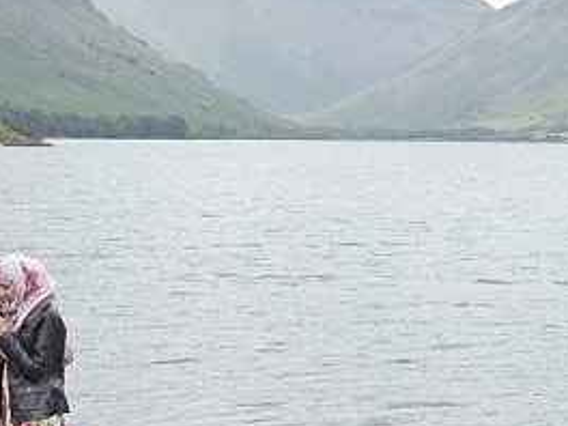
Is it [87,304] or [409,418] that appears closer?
[409,418]

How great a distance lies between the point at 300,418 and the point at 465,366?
11148 mm

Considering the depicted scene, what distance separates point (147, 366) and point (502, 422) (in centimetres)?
1524

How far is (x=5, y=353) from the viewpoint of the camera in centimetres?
1427

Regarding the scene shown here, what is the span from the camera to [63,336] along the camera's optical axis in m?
14.4

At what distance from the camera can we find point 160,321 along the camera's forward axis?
58.5m

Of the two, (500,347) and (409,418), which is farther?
(500,347)

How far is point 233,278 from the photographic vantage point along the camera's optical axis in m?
75.9

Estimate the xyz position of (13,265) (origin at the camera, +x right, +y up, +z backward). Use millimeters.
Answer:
(-3195, -620, -14163)

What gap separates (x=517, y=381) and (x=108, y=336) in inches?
753

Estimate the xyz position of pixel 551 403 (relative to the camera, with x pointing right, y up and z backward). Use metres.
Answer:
(9.41, -6.67, -41.46)

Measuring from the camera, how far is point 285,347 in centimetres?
5208

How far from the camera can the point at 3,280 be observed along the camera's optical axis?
1420 cm

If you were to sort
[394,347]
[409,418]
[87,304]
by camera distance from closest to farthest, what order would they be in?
[409,418]
[394,347]
[87,304]

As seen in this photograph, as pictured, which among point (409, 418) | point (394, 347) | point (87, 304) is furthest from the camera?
point (87, 304)

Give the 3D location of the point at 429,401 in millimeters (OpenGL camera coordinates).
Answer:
(5074, -6549, -41337)

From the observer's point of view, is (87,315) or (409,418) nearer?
(409,418)

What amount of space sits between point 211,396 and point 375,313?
21.4 m

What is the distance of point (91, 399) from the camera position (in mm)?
41149

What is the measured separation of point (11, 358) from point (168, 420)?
965 inches

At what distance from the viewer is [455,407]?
40404 millimetres

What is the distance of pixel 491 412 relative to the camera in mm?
39893

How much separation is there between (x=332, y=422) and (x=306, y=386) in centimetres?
586
